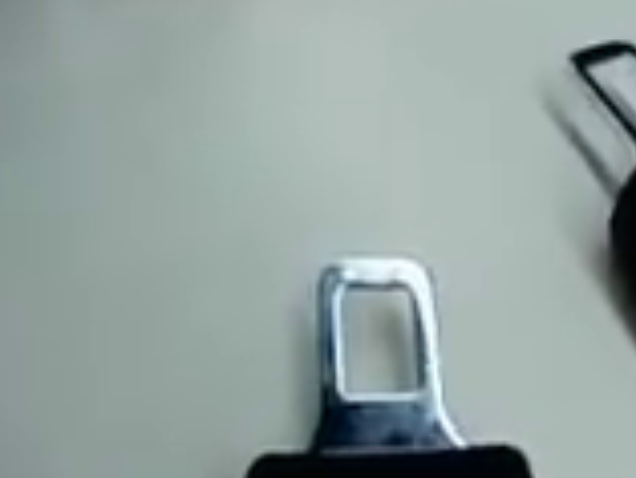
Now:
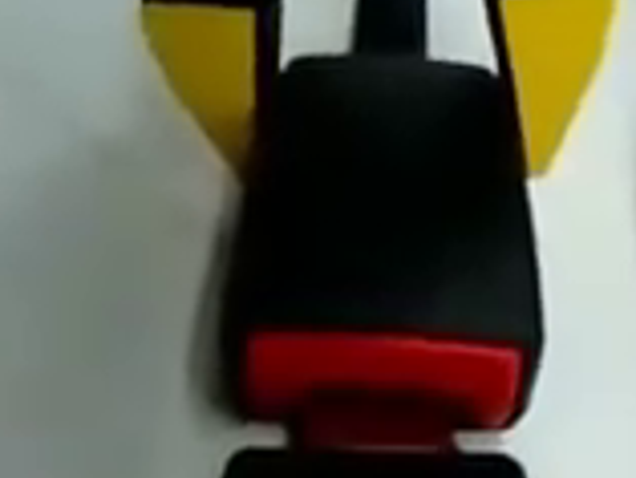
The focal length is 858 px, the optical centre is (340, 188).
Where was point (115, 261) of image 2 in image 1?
out of view
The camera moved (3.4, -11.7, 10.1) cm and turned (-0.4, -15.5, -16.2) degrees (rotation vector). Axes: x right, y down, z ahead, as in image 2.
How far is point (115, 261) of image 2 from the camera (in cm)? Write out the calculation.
Match in image 1: out of view, so can't triangulate
Depth by eye ≈ 17.2 cm
